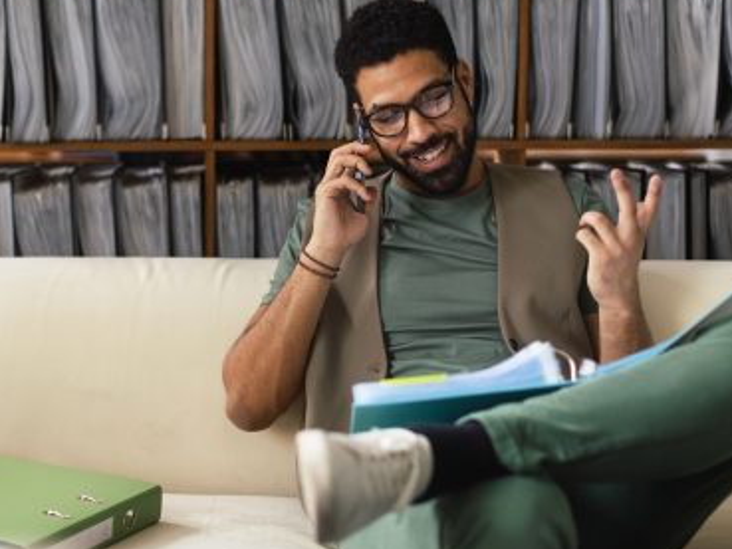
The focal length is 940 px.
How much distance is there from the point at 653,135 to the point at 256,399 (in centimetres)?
108

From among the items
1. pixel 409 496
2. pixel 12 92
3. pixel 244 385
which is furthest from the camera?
pixel 12 92

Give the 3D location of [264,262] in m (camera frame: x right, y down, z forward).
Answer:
(-0.19, -0.02, 1.73)

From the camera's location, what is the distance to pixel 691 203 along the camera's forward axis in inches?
81.6

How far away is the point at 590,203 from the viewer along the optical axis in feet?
5.28

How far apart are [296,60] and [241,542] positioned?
1054mm

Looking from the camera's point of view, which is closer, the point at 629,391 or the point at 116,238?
the point at 629,391

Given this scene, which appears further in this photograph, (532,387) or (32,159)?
(32,159)

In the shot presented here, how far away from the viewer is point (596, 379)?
1.03 meters

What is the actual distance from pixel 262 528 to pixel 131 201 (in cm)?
90

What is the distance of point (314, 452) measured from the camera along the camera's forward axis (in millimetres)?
853

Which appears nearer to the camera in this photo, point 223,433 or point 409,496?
point 409,496

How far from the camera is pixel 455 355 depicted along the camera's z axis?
1.49 metres

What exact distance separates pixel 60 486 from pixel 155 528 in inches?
6.1

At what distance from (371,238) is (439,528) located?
665 mm

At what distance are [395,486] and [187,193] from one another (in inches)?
51.1

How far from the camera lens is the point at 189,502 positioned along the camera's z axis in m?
1.54

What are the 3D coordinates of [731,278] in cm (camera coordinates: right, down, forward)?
(63, 1, 166)

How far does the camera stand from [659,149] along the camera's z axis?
81.8 inches

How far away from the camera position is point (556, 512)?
3.21ft

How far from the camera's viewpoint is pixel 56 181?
6.66ft

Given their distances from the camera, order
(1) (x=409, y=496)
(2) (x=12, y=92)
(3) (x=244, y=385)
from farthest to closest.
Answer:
(2) (x=12, y=92) → (3) (x=244, y=385) → (1) (x=409, y=496)

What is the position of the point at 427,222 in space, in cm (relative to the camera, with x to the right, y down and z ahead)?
(10, -9, 160)
